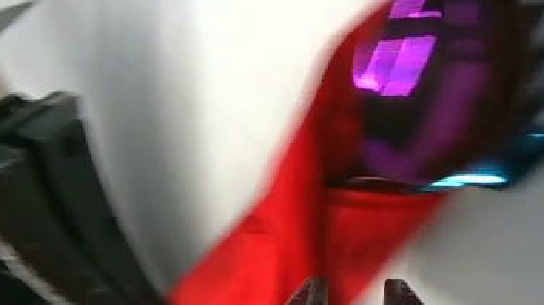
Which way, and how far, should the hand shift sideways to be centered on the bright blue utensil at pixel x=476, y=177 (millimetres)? It comes to 25 millimetres to the right.
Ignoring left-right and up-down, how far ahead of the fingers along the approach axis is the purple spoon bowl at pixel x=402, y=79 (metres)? 0.013 metres or so.
